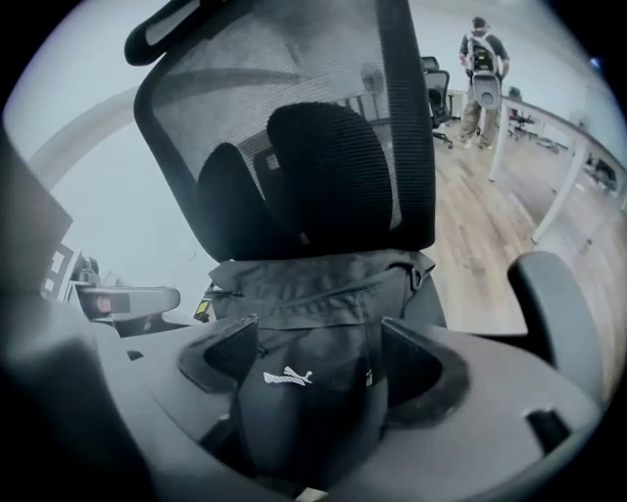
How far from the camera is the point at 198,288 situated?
896 millimetres

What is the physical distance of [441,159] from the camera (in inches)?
45.66

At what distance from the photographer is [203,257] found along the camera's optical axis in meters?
0.934

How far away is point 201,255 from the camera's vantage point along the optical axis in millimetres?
922

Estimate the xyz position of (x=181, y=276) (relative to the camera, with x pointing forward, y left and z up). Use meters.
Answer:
(0.791, 0.915, -0.192)

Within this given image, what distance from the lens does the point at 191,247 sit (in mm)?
866

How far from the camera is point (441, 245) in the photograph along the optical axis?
682 mm

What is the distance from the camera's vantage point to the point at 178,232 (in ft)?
2.537

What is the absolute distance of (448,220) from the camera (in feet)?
2.470

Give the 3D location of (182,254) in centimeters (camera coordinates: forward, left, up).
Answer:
(80.9, 91.4, -3.9)

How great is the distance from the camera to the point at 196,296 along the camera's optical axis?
34.48 inches
